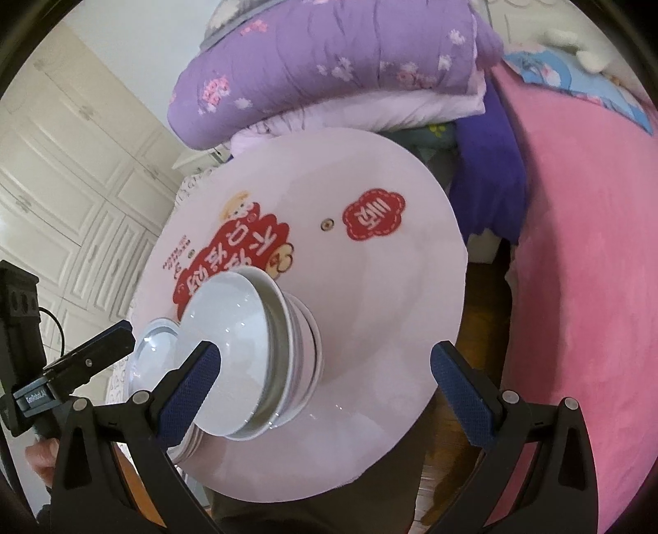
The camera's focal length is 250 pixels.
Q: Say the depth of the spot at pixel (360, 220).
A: about 28.1 centimetres
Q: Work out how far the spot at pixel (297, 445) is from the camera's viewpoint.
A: about 19.8 centimetres
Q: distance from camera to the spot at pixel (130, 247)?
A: about 152.6 centimetres
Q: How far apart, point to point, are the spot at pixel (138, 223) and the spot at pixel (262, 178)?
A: about 178.0 centimetres
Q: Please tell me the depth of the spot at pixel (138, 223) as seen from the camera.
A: about 156.2 centimetres
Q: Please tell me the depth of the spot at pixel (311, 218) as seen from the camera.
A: about 31.6 centimetres
